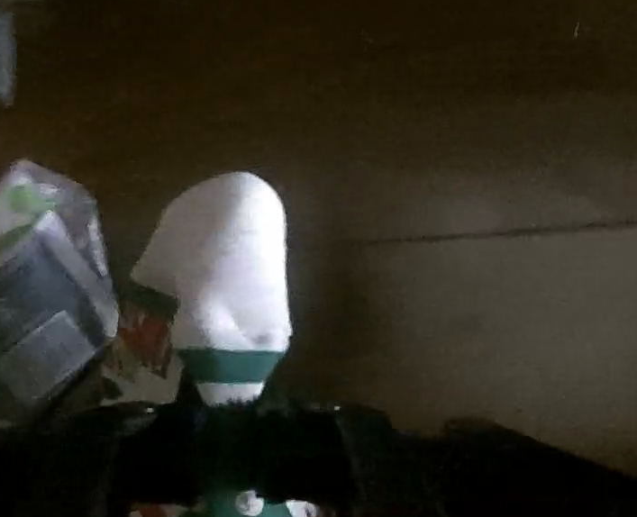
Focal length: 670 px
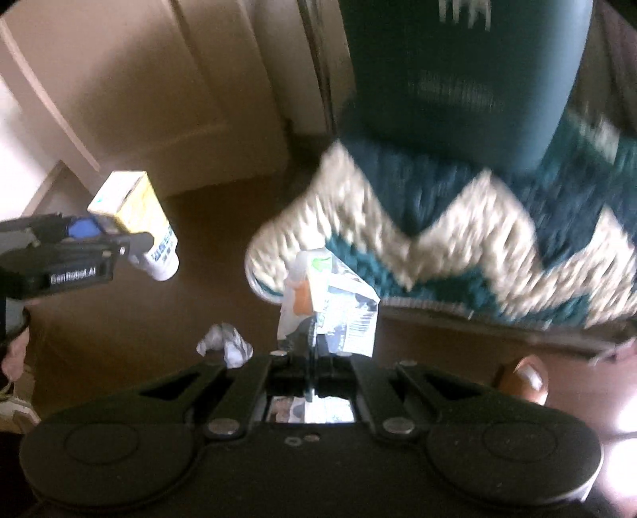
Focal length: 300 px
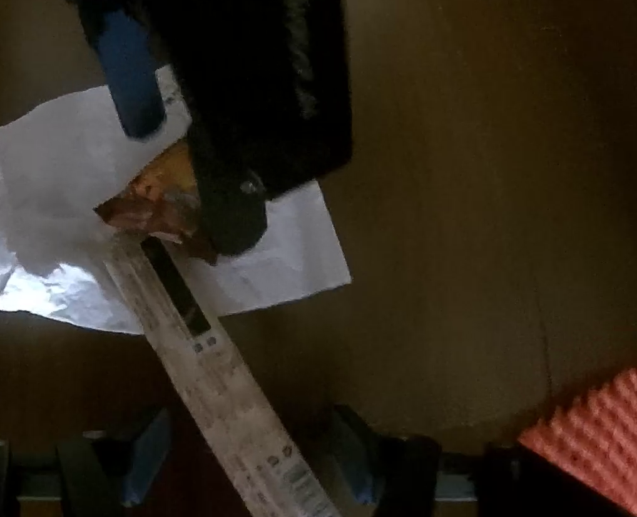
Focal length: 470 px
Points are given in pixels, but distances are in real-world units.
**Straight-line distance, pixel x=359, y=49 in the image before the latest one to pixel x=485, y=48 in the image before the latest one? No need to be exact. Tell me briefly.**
It's about 0.11 m.

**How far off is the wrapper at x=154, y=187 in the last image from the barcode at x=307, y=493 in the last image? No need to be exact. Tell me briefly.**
Approximately 0.11 m.

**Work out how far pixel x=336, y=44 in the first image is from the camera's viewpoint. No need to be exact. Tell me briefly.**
The depth is 0.19 m.

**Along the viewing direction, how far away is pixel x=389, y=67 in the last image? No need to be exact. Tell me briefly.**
Around 0.19 m.

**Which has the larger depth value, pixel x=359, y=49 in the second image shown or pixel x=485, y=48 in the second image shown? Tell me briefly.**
Probably pixel x=359, y=49 in the second image shown.

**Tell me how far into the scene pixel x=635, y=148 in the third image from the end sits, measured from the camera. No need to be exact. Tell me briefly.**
Estimated at 0.20 m.

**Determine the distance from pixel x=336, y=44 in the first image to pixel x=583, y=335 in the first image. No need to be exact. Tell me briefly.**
That's roughly 0.12 m.

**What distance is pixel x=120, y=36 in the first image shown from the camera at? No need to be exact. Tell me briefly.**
Somewhere near 0.19 m.

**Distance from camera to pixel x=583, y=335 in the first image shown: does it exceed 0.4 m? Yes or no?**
No.

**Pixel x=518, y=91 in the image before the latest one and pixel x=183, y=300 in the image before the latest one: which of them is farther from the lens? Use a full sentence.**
That would be pixel x=183, y=300 in the image before the latest one.

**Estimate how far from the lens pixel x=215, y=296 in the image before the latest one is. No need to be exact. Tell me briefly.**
Around 0.66 m.

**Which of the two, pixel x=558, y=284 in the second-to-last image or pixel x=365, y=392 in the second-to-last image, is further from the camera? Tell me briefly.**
Pixel x=558, y=284 in the second-to-last image, it's more distant.

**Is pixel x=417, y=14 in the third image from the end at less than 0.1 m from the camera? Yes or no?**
No.

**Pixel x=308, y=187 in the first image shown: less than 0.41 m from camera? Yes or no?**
Yes.

